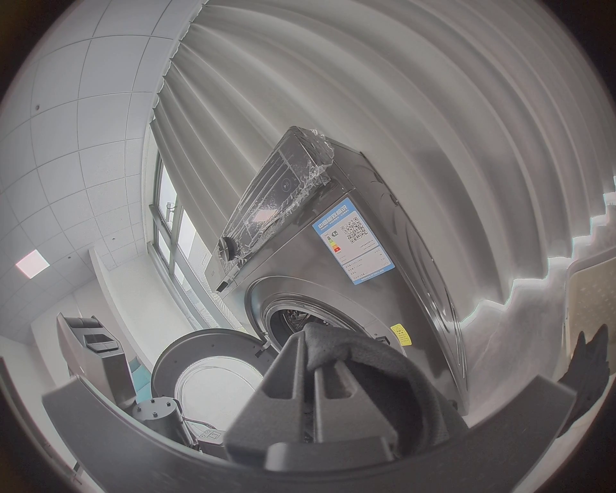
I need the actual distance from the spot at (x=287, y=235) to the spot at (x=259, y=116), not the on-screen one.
29.0 inches
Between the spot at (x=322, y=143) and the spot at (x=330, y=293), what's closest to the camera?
the spot at (x=322, y=143)
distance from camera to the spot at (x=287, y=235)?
10.5 inches
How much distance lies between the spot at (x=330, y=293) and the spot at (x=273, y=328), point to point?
11.6 inches
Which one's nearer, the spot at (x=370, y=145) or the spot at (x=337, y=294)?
the spot at (x=337, y=294)
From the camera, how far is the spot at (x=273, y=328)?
18.4 inches
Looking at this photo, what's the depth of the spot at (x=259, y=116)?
25.5 inches
